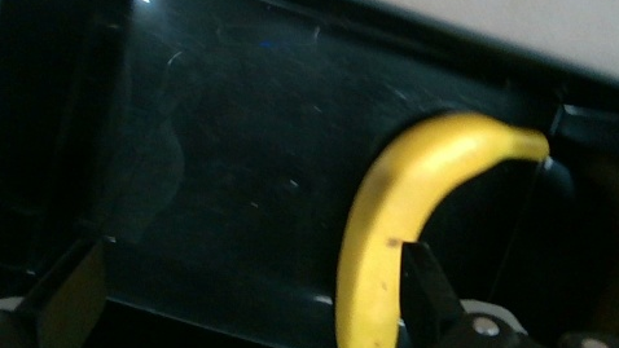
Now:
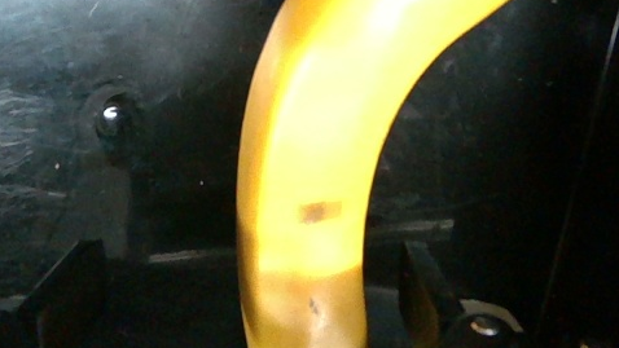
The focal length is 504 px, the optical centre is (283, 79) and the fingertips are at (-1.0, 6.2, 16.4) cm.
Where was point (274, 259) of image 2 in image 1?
[371, 261]
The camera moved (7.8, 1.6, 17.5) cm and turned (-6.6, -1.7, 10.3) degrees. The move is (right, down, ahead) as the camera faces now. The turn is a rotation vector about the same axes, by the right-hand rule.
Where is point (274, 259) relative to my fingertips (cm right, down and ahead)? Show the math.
In image 1: (371, 261)
Lens distortion: small
Corrected for the turn = (371, 261) rotated by (6.6, 1.7, -10.3) degrees = (409, 180)
Shift in x = 409 - 274 = 135 px
Pixels from centre = 409 - 283 = 126 px
Depth = (focal length * move right - pixels from centre * move ahead) / shift = (504 * 7.8 - 126 * 17.5) / 135 = (3931.2 - 2205) / 135 = 1726.2 / 135 = 12.8 cm
Right of the camera = (x - centre x) * depth / focal length = (274 - 283) * 12.8 / 504 = -0.2 cm
Down from the camera = (y - centre y) * depth / focal length = (259 - 79) * 12.8 / 504 = 4.6 cm
Offset = (right, down, depth) - fingertips = (-0.2, 4.6, 12.8) - (-1.0, 6.2, 16.4) = (0.8, -1.6, -3.6) cm
Would the fingertips close on that exact spot? no
